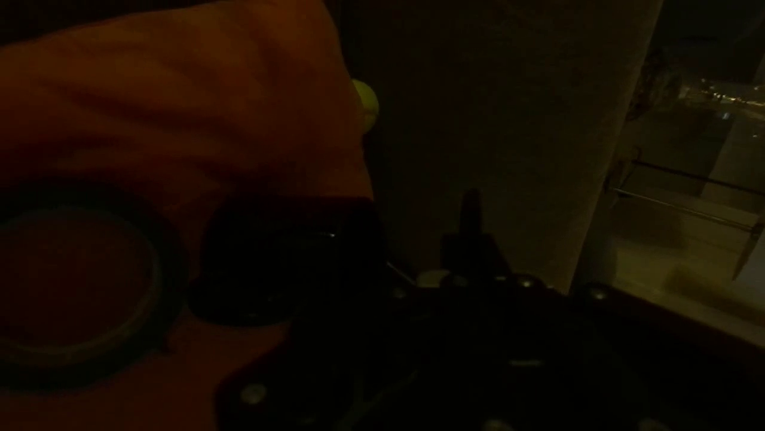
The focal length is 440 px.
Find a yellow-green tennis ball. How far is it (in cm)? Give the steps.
Position in the image: (373, 108)
Opposite edges: (363, 82), (373, 126)
Apparent size = √((373 - 363)² + (126 - 82)²) = 45 px
Physical size ≈ 4.5 cm
Distance = focal length × physical size / apparent size = 440 × 4.5 / 45 = 44.0 cm
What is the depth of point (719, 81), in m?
0.951
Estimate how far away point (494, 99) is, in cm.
43.2
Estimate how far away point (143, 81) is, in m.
0.246
